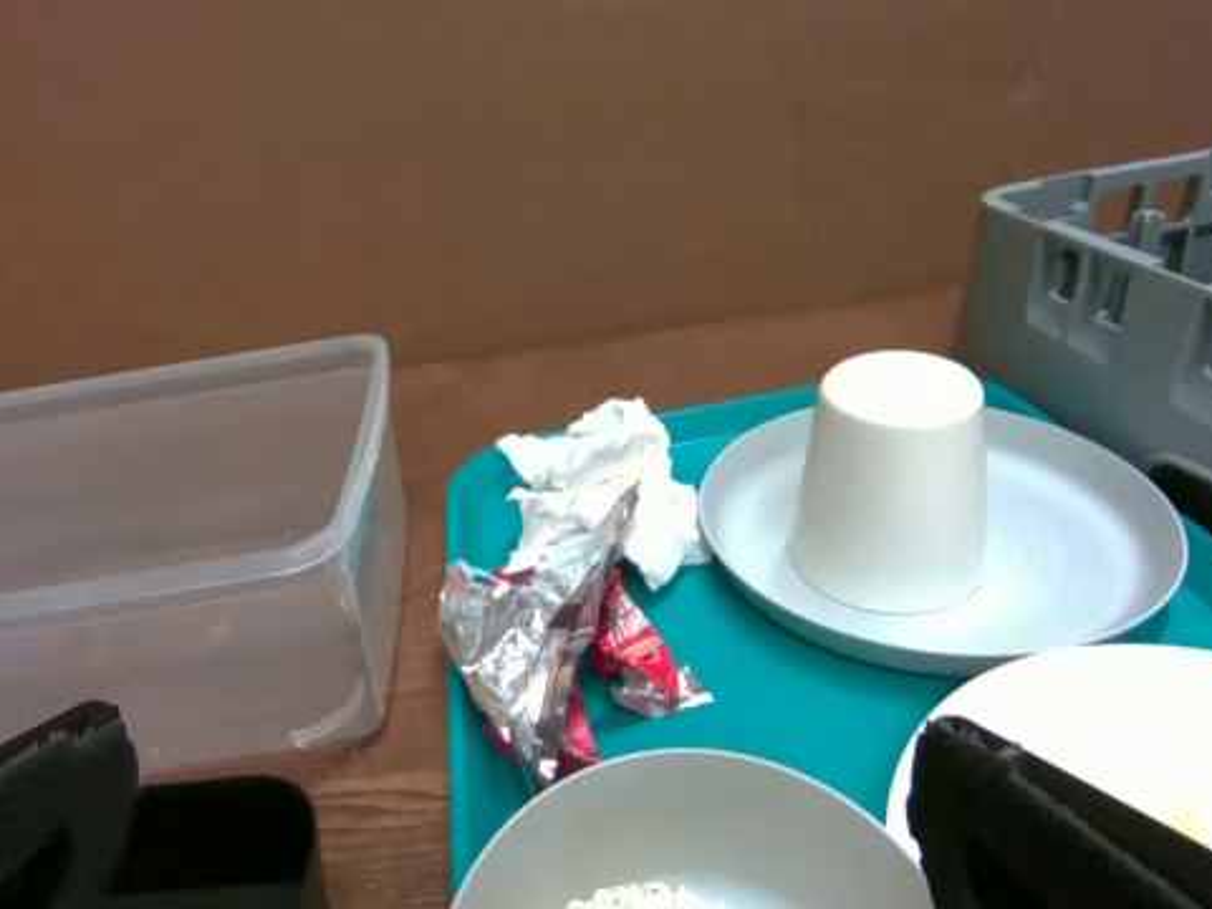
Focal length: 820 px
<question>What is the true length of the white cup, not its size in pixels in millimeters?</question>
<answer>102</answer>
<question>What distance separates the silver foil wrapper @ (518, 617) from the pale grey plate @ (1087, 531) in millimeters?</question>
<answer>250</answer>
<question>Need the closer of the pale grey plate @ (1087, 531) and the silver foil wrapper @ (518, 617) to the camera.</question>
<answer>silver foil wrapper</answer>
